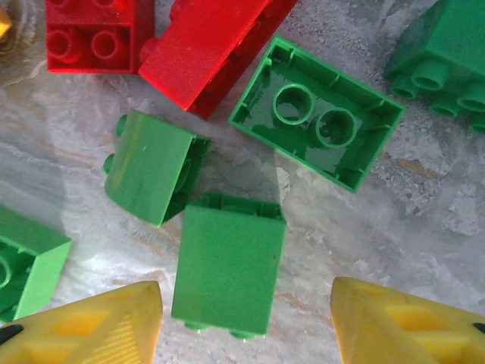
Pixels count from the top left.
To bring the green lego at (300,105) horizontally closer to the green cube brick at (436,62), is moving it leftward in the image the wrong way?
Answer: Yes.
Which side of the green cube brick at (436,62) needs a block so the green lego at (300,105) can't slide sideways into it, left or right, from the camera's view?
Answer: Left.
